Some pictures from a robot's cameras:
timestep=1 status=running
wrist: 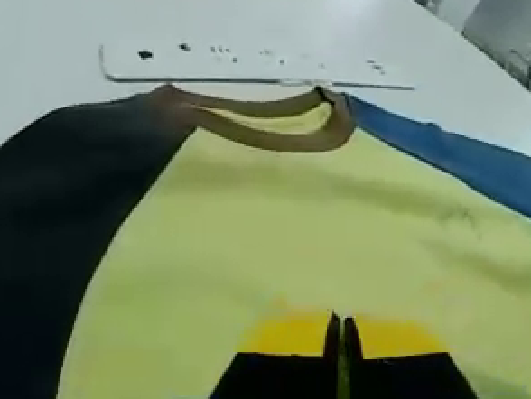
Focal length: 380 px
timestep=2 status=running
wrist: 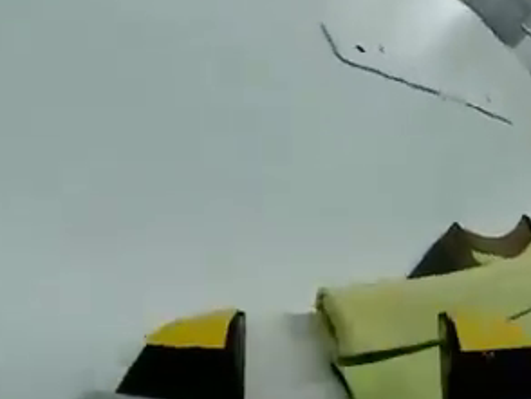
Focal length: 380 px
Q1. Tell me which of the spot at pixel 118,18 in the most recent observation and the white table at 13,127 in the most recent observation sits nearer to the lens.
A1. the white table at 13,127 in the most recent observation

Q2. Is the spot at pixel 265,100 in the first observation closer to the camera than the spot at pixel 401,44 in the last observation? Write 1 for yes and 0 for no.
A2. 1

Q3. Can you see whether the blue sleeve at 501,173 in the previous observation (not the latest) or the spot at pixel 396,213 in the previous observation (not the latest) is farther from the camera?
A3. the blue sleeve at 501,173 in the previous observation (not the latest)

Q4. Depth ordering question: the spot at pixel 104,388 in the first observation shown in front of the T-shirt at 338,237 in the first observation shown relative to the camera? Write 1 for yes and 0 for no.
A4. 1

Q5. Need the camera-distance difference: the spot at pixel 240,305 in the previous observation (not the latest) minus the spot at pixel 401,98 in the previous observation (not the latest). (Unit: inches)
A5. -7 in

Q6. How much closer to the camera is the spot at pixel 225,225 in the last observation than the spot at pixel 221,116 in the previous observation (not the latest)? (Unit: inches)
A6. 2 in

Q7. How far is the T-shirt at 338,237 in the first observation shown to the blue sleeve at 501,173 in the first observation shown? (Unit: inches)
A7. 8 in

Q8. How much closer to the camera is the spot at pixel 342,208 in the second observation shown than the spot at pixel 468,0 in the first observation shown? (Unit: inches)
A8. 131 in

